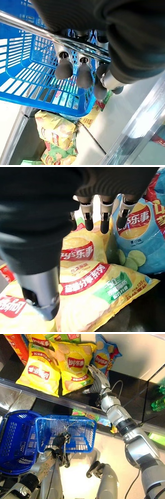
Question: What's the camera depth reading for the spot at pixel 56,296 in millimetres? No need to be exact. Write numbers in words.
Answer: eighty-five millimetres

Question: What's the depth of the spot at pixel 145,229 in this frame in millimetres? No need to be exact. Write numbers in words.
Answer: one hundred ninety-one millimetres

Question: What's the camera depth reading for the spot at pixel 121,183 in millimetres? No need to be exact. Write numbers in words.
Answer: seventy millimetres

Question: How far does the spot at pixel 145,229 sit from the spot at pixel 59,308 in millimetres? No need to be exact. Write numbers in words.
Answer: one hundred ninety-four millimetres

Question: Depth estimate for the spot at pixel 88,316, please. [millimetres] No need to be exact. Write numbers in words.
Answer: one hundred forty-eight millimetres

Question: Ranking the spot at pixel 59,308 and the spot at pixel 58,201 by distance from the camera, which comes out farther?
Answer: the spot at pixel 59,308

